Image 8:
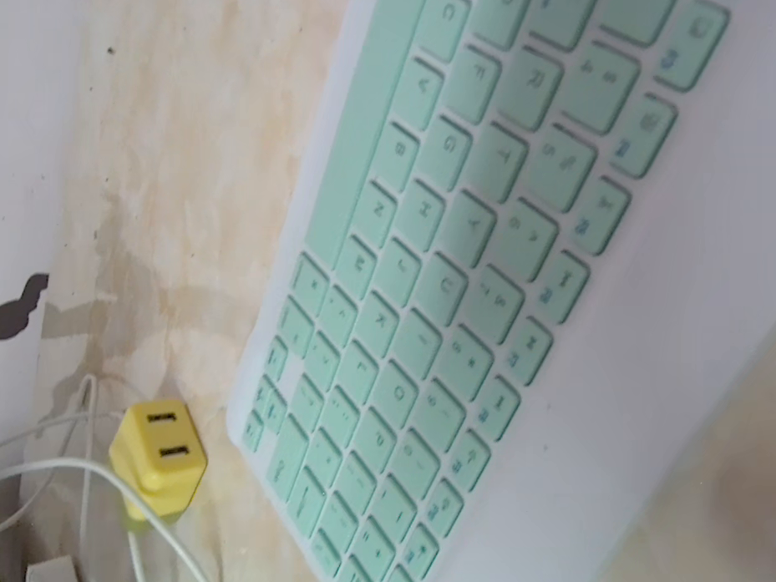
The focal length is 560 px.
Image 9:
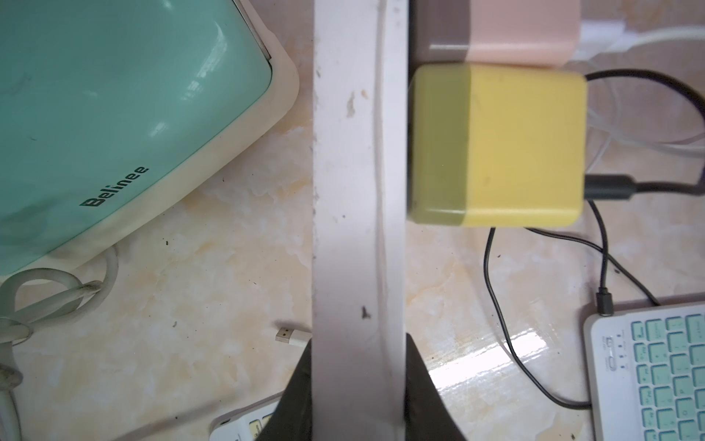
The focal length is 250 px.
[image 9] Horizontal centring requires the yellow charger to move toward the left.
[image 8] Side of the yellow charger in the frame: left.
